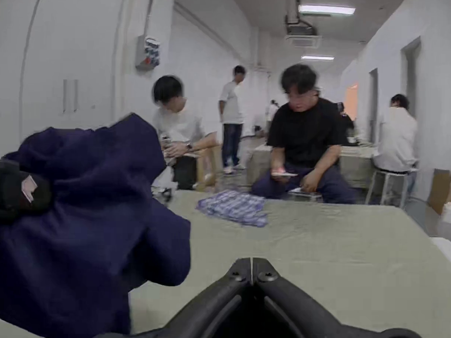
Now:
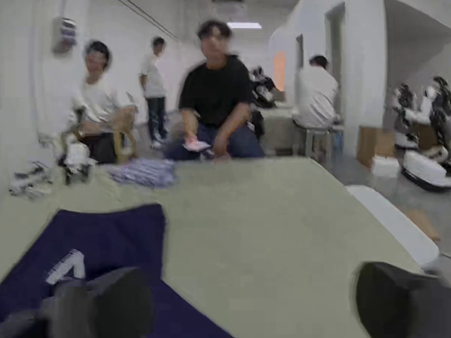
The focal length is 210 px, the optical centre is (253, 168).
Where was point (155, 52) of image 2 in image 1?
[236, 79]
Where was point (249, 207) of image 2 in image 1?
[348, 260]
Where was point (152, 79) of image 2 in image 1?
[232, 106]
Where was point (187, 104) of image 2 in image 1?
[278, 142]
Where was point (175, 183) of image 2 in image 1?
[266, 222]
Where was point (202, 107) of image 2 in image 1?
[291, 146]
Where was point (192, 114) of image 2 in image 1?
[282, 153]
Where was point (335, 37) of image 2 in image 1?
[410, 73]
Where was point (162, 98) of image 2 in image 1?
[240, 125]
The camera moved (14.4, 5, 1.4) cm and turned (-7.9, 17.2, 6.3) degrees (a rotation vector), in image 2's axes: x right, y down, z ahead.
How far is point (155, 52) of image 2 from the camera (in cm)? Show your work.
Match in image 1: (236, 79)
Lens distortion: too large to triangulate
Depth ≈ 263.0 cm
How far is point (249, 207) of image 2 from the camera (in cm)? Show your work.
Match in image 1: (348, 260)
Lens distortion: too large to triangulate
Depth ≈ 64.6 cm
